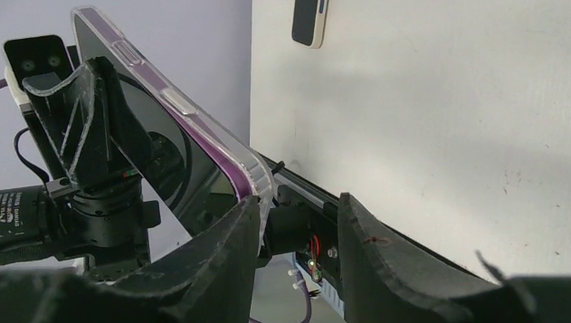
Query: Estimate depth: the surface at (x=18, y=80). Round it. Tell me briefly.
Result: Looks like 0.30 m.
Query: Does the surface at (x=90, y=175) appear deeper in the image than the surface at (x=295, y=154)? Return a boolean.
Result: False
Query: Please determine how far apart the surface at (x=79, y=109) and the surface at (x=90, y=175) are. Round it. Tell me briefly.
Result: roughly 0.04 m
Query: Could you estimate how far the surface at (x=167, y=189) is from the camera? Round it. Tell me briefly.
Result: I'd estimate 0.21 m.
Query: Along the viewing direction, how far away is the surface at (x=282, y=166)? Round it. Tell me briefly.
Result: About 0.59 m.
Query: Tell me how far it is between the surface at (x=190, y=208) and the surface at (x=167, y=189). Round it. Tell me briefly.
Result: It comes to 0.02 m.
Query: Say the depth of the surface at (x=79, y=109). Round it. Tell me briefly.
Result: 0.24 m from the camera.
